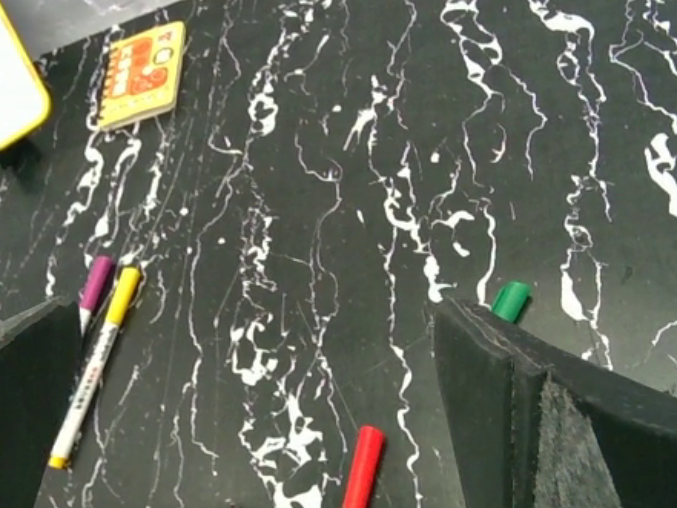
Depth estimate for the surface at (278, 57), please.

48.2 centimetres

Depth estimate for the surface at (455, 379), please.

13.4 centimetres

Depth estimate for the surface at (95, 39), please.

60.6 centimetres

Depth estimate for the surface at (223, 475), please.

34.0 centimetres

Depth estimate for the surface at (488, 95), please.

38.9 centimetres

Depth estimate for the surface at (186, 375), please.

38.0 centimetres

